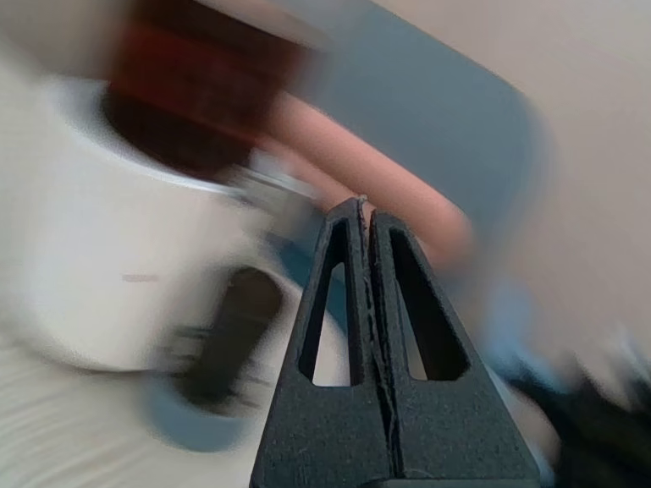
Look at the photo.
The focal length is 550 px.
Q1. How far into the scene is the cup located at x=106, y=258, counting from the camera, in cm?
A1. about 48.1 centimetres

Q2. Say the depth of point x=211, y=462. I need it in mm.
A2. about 551 millimetres

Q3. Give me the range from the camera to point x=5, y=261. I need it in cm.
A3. about 63.4 centimetres

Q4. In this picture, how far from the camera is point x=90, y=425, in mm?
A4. about 518 millimetres

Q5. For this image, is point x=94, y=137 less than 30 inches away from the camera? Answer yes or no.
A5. yes

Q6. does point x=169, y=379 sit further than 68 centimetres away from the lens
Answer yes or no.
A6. no

